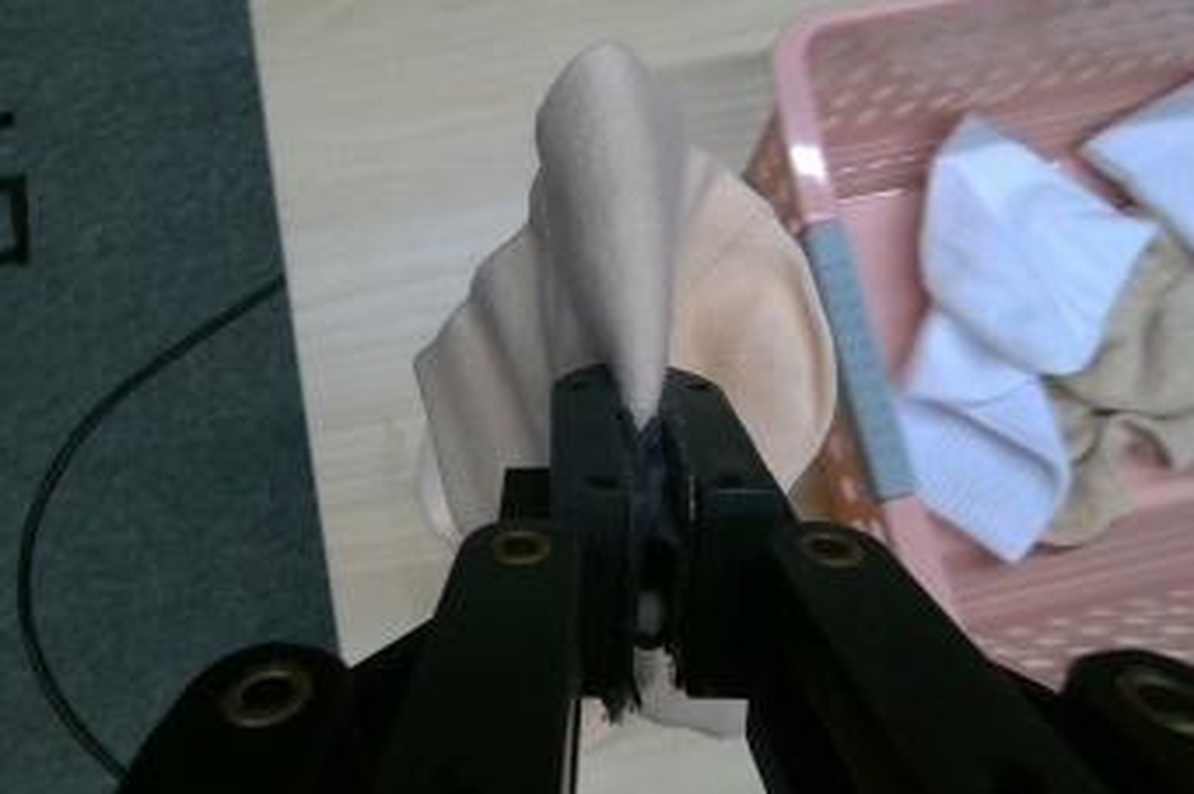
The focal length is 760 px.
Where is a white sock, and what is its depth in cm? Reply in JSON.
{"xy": [1031, 246], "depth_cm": 27.8}
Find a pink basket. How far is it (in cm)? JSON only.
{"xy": [1041, 50], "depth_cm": 27.0}
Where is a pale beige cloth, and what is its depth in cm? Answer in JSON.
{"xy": [1164, 400], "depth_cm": 27.0}
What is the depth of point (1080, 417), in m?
0.276
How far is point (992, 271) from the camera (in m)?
0.269
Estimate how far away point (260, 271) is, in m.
0.948
